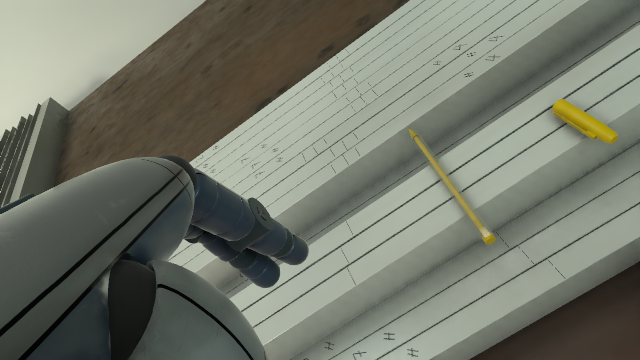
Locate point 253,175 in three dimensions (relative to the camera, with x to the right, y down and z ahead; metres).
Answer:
(-0.073, -0.005, 0.463)

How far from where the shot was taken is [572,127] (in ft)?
0.998

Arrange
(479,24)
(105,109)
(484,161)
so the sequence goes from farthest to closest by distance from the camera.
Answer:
(105,109)
(479,24)
(484,161)

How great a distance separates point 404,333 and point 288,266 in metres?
0.110

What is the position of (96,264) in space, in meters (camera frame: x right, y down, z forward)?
(-0.038, 0.014, 0.072)

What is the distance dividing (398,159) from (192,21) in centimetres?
92.2

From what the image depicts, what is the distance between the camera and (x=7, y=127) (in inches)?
54.54

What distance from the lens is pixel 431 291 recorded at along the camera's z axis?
329mm

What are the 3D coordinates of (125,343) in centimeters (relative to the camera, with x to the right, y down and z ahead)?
(-3.3, 2.8, 7.2)

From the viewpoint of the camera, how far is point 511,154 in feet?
1.039

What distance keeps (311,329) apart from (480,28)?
0.325 metres

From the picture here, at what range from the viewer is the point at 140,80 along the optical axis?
106.6cm

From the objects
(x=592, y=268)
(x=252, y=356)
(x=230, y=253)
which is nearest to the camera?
(x=252, y=356)

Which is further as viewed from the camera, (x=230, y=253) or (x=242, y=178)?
(x=242, y=178)

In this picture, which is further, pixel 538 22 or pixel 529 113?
pixel 538 22

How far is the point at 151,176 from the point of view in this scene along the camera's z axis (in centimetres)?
10.4

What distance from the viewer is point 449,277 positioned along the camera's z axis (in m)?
0.328

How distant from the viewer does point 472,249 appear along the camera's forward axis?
1.089 feet

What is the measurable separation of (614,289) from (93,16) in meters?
1.448

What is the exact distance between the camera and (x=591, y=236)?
0.294 metres

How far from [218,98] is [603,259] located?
2.193 feet

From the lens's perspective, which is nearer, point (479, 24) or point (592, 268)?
point (592, 268)

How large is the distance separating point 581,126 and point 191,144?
60.8cm
